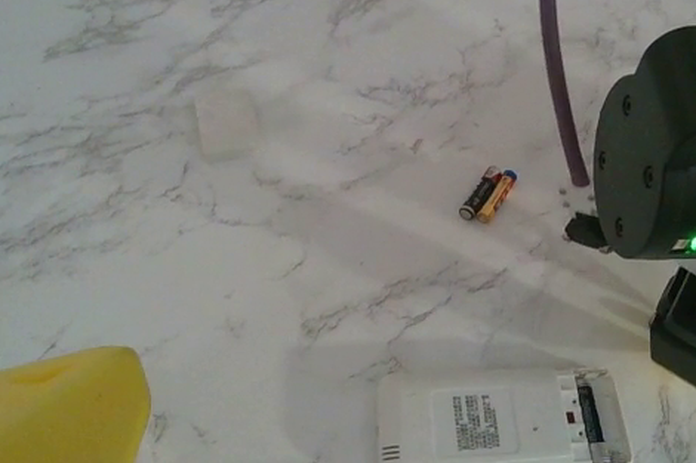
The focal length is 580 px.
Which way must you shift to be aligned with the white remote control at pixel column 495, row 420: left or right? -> right
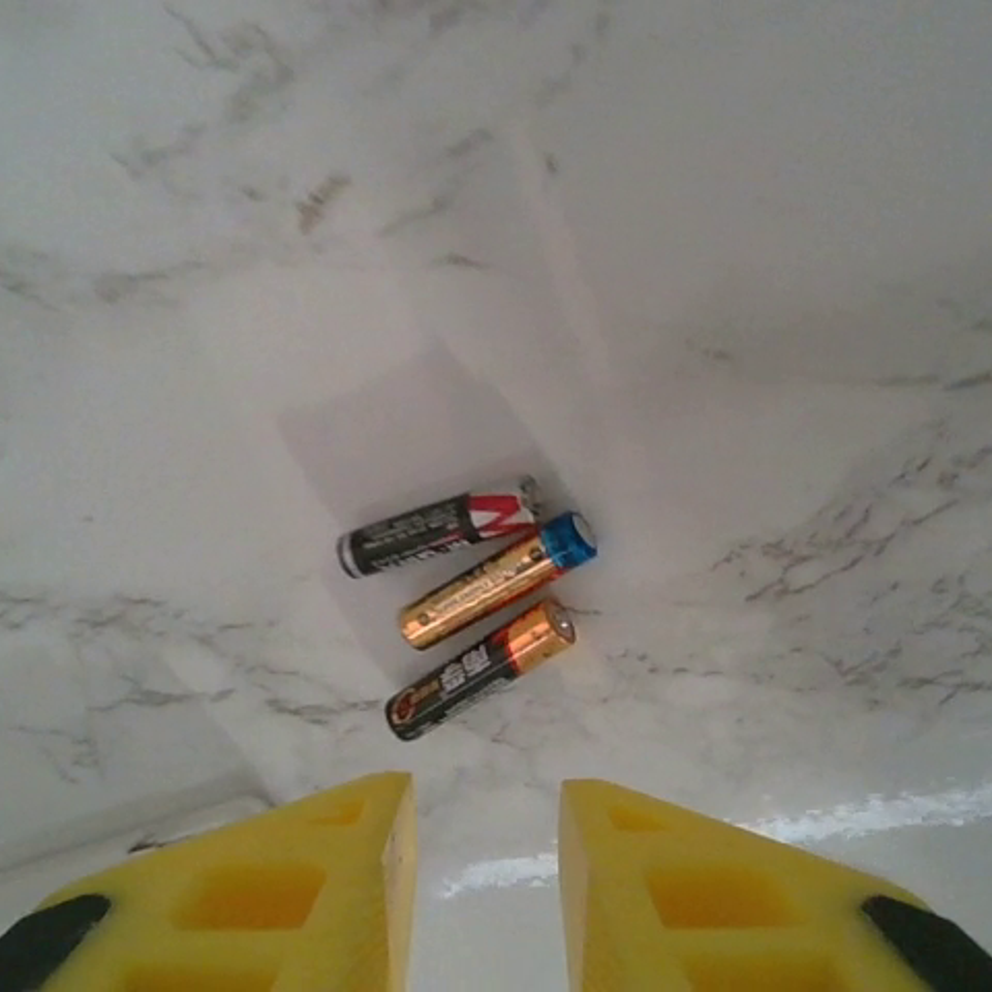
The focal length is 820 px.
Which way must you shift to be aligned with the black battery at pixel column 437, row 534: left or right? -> left
